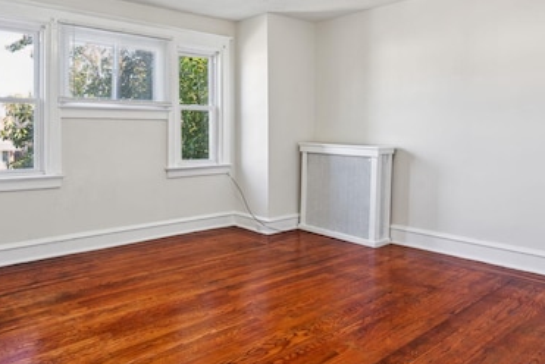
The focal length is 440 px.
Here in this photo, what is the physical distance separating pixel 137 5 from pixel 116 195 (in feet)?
6.36

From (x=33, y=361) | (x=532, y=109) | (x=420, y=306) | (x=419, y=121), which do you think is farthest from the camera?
(x=419, y=121)

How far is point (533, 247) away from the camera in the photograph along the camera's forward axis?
12.9 ft

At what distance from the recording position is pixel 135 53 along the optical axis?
4275 millimetres

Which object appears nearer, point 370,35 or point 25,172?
point 25,172

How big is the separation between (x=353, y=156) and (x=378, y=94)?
74 cm

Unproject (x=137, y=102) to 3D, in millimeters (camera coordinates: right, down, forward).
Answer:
(-1378, -816, 4250)

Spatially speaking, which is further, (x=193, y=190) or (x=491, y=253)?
(x=193, y=190)

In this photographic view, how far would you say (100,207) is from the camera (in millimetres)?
4101

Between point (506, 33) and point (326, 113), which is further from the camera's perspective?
point (326, 113)

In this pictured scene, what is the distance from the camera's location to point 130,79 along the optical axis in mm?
4241

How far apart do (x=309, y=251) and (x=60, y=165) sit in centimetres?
245

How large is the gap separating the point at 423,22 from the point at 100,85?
3.20 m

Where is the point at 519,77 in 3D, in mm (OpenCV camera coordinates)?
(2010, -889, 3836)

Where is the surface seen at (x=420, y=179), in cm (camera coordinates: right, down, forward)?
(142, -5, 453)

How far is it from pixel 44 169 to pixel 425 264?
3.42 meters

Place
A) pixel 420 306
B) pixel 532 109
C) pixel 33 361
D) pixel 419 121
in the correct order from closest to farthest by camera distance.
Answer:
pixel 33 361, pixel 420 306, pixel 532 109, pixel 419 121

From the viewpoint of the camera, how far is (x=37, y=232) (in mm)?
3684

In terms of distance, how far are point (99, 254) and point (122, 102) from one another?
1.47 metres

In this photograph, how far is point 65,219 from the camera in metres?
3.86

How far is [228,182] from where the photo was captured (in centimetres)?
521

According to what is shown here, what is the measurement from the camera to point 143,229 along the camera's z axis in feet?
14.6

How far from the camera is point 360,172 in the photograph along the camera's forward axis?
15.1 ft
